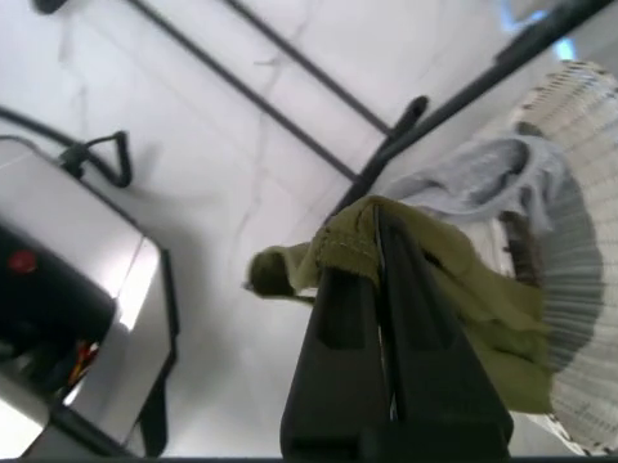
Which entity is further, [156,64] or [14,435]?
[156,64]

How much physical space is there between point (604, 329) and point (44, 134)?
1.035 metres

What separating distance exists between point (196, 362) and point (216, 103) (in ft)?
1.732

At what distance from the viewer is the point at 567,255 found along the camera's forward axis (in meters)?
0.735

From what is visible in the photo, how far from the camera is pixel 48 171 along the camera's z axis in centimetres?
56.6

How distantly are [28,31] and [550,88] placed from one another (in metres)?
0.940

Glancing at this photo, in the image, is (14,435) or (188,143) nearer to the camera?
(14,435)

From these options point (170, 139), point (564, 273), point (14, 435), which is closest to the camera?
point (14, 435)

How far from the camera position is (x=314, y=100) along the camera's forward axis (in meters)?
0.935

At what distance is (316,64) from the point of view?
0.947 metres

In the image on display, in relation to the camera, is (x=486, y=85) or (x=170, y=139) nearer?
(x=486, y=85)

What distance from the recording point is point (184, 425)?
790 mm

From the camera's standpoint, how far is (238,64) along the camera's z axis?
0.908 meters

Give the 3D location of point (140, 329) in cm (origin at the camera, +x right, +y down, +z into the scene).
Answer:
(-22.4, 13.2, 56.7)

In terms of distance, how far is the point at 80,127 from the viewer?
81.9 centimetres

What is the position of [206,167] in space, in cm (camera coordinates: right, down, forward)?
(-20.9, -13.1, 86.5)

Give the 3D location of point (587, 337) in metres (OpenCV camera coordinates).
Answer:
(0.451, 0.172, 0.642)

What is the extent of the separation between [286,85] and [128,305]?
0.587 m

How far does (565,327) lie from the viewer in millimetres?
695

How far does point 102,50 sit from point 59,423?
0.767 metres

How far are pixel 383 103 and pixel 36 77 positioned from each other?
71.1 centimetres

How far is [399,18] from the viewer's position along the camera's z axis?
1.015m

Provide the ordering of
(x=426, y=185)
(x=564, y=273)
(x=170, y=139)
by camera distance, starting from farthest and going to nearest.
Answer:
(x=170, y=139) > (x=564, y=273) > (x=426, y=185)
